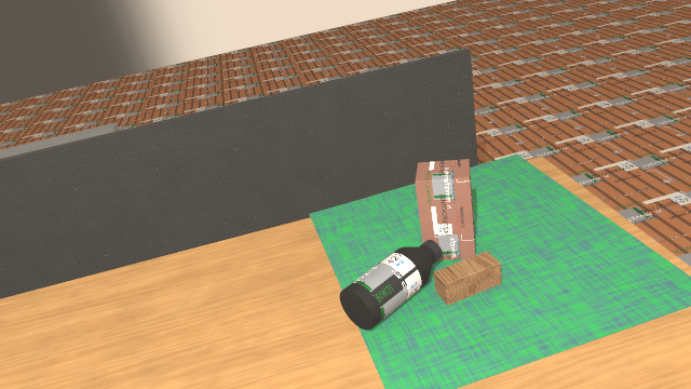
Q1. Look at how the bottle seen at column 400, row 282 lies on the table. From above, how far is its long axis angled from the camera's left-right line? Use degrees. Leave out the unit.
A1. 43

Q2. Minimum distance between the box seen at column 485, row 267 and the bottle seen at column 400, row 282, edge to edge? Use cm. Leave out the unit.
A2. 0.7

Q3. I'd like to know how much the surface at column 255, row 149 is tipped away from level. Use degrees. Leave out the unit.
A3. 90

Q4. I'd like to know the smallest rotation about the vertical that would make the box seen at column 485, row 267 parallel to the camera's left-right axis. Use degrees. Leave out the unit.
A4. 21

